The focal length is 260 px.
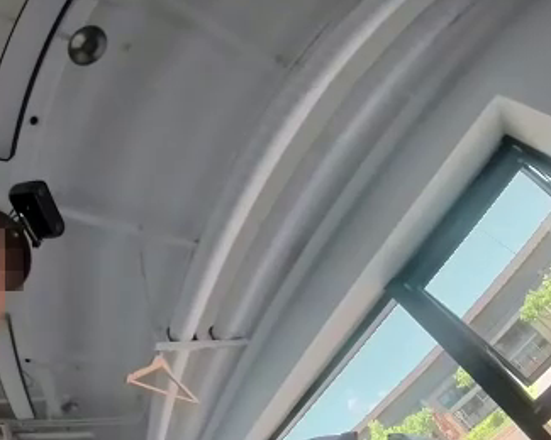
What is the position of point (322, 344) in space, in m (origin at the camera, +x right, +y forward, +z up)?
(0.200, 1.095, -0.573)

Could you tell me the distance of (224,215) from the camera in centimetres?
88.4

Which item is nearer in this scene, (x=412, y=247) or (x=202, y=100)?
(x=412, y=247)

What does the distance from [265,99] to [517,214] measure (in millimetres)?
1731

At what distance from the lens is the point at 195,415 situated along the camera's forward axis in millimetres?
1265

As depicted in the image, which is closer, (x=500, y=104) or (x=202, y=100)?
(x=500, y=104)

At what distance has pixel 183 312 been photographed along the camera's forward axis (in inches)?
38.77

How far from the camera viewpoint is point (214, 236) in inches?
35.58

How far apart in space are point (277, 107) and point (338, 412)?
1493mm

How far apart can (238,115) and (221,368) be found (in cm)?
161.5

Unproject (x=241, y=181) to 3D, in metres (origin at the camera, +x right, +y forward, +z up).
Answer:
(-0.104, 0.856, 0.117)

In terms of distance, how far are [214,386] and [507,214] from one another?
1.689 metres

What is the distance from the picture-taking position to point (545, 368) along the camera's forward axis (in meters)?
0.497

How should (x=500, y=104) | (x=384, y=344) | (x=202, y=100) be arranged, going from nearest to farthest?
(x=500, y=104)
(x=384, y=344)
(x=202, y=100)

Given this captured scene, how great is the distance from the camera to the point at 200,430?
54.20 inches

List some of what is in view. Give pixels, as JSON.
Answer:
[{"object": "round fitting", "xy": [87, 43]}]

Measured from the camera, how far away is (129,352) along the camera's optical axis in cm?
236.2

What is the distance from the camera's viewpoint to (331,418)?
118.1cm
